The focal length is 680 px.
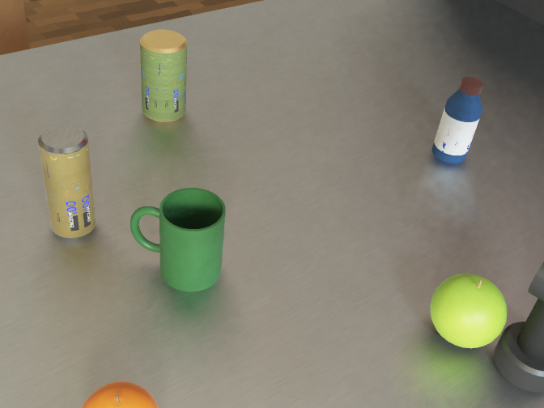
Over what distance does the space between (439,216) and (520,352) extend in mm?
255

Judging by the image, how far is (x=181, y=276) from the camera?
0.759 meters

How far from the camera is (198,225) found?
2.625 ft

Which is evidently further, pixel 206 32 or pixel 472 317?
pixel 206 32

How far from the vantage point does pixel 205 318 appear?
29.43 inches

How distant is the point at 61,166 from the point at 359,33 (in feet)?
2.476

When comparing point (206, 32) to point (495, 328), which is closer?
point (495, 328)

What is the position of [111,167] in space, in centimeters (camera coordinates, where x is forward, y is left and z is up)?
(93.0, 21.9, 5.0)

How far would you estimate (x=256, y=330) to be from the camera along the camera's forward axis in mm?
742

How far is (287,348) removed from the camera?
728 millimetres

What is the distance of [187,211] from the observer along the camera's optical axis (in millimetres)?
785

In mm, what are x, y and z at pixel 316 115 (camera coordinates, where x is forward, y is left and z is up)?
(1080, -70, 141)

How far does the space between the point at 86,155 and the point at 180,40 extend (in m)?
0.285

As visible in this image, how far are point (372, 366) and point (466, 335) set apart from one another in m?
0.104

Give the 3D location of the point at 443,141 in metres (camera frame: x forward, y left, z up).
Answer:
(1.003, -0.254, 0.093)

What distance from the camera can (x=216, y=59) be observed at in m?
1.183

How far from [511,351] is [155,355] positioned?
37.2 centimetres

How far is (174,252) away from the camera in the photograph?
0.740 metres

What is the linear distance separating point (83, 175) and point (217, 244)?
0.171m

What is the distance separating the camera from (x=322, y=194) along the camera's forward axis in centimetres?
93.1
